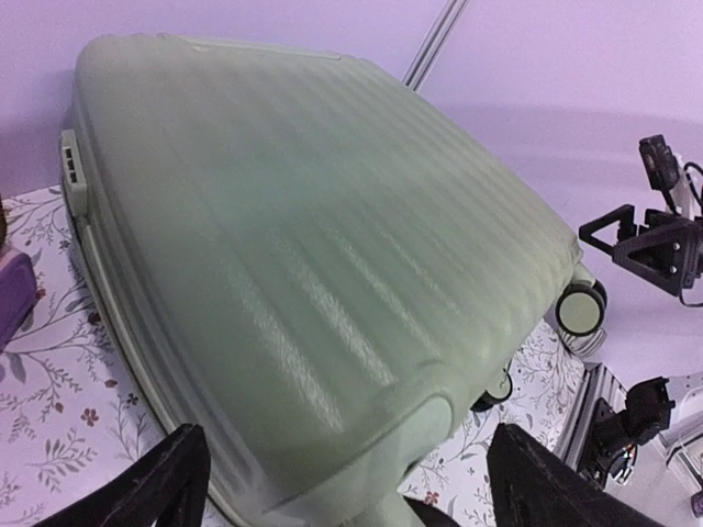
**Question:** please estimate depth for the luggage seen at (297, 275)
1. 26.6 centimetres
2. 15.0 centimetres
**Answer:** 2. 15.0 centimetres

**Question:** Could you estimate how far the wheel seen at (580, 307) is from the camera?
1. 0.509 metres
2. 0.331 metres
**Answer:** 2. 0.331 metres

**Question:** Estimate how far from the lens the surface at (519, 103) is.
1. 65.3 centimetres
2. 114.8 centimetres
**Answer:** 1. 65.3 centimetres

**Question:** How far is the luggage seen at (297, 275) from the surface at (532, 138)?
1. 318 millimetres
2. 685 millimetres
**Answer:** 2. 685 millimetres

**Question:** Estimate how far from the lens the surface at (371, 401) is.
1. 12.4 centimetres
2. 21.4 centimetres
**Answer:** 1. 12.4 centimetres

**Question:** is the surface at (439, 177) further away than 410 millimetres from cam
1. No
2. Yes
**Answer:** 1. No

